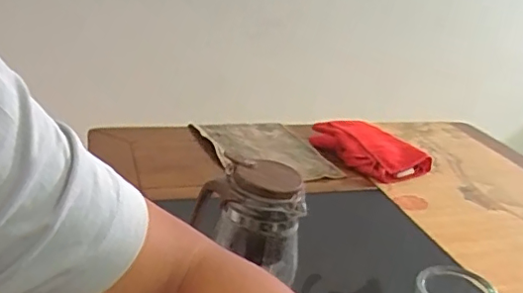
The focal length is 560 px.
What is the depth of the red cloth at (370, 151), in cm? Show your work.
Endpoints: (316, 122), (419, 175)
Real span ≈ 19.8 cm
Apparent span = √((419 − 316)² + (175 − 122)²) = 116 px
Distance = focal length × real span / apparent span = 560 × 19.8 / 116 = 95.6 cm
